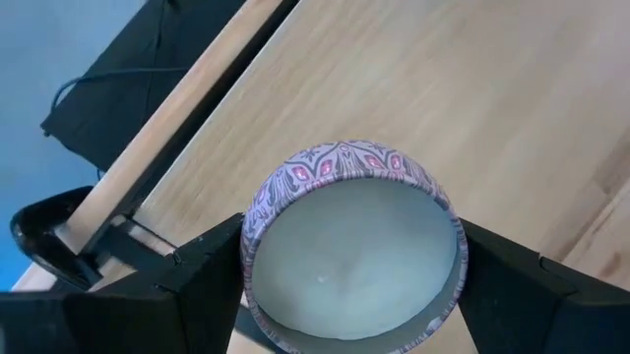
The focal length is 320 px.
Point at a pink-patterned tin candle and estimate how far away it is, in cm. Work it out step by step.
Pixel: (355, 247)
Edges: (241, 247), (467, 247)
Size in pixels = 467 - 241 = 226 px
Real size: about 5.8 cm
Depth = focal length * real size / size in pixels = 320 * 5.8 / 226 = 8.2 cm
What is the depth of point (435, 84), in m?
0.16
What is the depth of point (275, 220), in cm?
7.4
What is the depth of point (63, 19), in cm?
93.2
